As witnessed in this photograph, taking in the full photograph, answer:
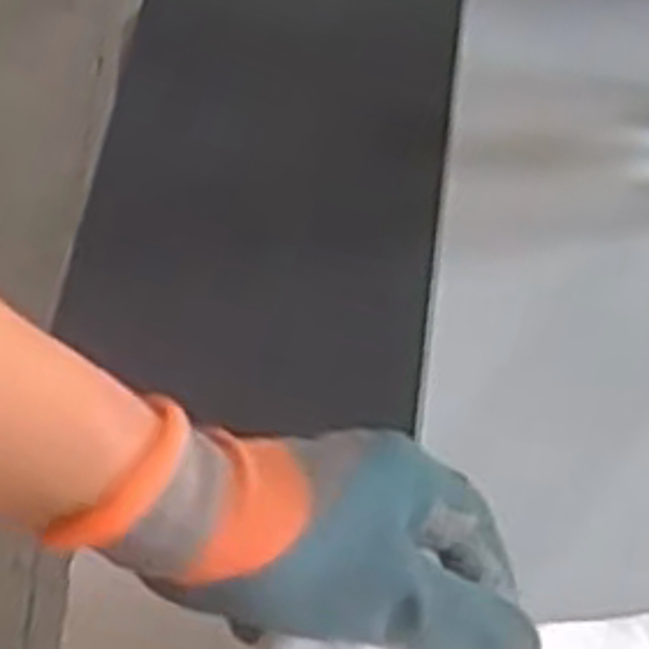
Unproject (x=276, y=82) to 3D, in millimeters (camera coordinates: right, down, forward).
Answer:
(-22, -112, 648)

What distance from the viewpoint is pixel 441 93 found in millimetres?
622

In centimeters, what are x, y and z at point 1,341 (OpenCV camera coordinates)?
(-9.0, 0.4, 40.1)

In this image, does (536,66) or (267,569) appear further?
(536,66)

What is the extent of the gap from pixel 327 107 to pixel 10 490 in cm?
27.8

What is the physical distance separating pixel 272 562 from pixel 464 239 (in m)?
0.24

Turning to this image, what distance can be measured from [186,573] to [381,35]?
1.081ft

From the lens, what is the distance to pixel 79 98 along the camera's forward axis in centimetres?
177.4

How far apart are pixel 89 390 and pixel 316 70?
28.4 cm

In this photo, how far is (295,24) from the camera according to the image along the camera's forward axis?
680 mm

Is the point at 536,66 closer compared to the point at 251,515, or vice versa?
the point at 251,515

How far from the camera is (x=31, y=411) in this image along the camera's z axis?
1.299ft

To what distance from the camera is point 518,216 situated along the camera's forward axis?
0.63 metres

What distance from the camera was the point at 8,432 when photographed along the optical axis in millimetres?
394

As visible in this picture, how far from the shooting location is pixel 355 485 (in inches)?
17.52

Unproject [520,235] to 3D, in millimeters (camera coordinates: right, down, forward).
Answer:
(88, -40, 622)

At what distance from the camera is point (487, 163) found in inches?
25.34

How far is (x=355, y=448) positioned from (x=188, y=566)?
69 mm

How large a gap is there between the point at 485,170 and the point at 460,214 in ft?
0.10

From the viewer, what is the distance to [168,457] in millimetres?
409
